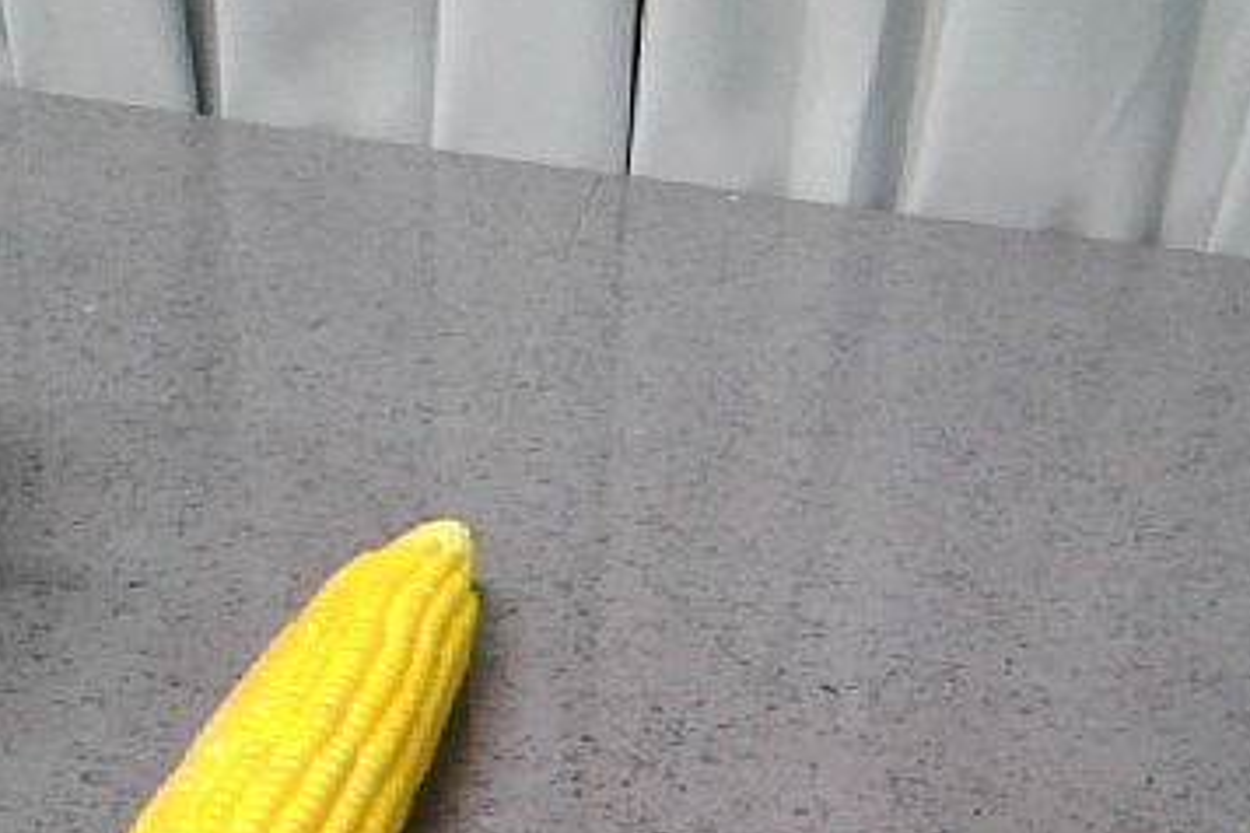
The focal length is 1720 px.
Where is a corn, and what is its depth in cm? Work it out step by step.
Location: (285, 799)
Endpoints: (235, 690), (405, 813)
Size in pixels = √((405 - 235)² + (813 - 690)²) = 210 px
Real size ≈ 4.8 cm
Distance = focal length · real size / size in pixels = 1720 · 4.8 / 210 = 39.3 cm
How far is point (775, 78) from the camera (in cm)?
76.9
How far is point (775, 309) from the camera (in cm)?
69.0
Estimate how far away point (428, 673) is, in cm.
41.5
